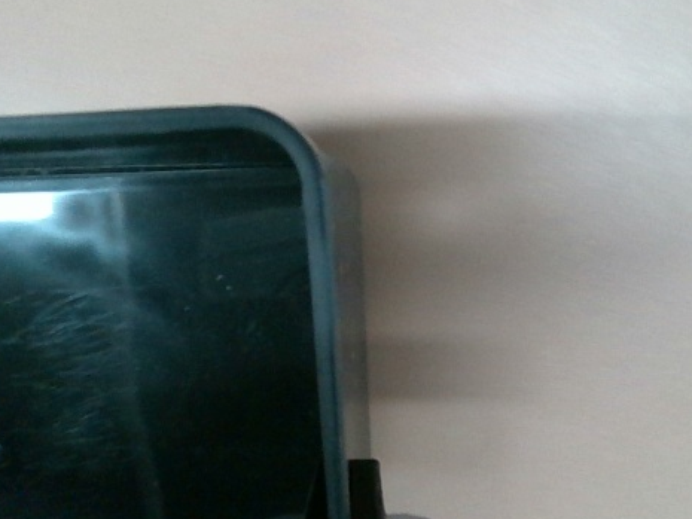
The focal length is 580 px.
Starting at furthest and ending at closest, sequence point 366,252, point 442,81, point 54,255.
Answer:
point 366,252
point 442,81
point 54,255

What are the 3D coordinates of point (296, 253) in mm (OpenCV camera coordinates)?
(-16, -2, 194)

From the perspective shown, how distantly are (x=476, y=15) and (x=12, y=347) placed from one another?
0.681ft

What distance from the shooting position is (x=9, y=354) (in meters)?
0.211

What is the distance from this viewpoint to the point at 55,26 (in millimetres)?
257

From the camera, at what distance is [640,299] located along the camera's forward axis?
0.224 meters

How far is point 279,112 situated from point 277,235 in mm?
73

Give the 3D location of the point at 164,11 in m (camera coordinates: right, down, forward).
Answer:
(-0.074, -0.102, 0.245)

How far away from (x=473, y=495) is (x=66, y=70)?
0.864 feet

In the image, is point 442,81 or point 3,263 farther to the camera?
point 442,81

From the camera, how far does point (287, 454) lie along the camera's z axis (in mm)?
207

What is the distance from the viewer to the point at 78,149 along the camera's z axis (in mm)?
132

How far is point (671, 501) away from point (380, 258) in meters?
0.168

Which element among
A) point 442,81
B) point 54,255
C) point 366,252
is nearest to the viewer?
point 54,255

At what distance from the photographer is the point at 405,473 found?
266mm

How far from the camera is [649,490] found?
0.240 m

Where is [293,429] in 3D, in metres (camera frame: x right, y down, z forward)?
(-0.018, 0.061, 0.205)

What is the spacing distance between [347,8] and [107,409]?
0.175 metres

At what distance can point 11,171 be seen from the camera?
187 mm

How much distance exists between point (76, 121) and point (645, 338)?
0.217m

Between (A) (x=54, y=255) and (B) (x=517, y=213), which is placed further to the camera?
(B) (x=517, y=213)

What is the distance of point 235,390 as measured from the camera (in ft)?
0.669

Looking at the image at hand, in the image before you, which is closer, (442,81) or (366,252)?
(442,81)
